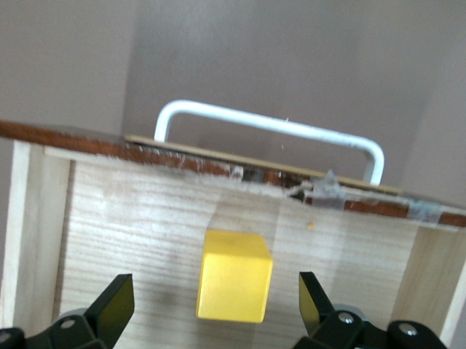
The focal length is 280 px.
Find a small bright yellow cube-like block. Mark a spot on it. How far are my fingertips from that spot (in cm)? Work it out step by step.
Where the fingertips would meet: at (216, 278), depth ≈ 16.4 cm
Small bright yellow cube-like block: at (234, 284), depth ≈ 18.1 cm
Ahead = object depth - fingertip depth = 18.1 - 16.4 = 1.7 cm
Right of the fingertips ≈ 1.1 cm
Down from the fingertips ≈ 1.0 cm
Distance = sqrt(ahead^2 + right^2 + down^2) = sqrt(1.7^2 + 1.1^2 + 1.0^2) = 2.3 cm
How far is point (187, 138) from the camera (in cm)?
33.3
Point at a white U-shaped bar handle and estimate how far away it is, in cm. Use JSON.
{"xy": [271, 123], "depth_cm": 19.6}
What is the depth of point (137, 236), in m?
0.237
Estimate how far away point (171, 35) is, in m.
0.306
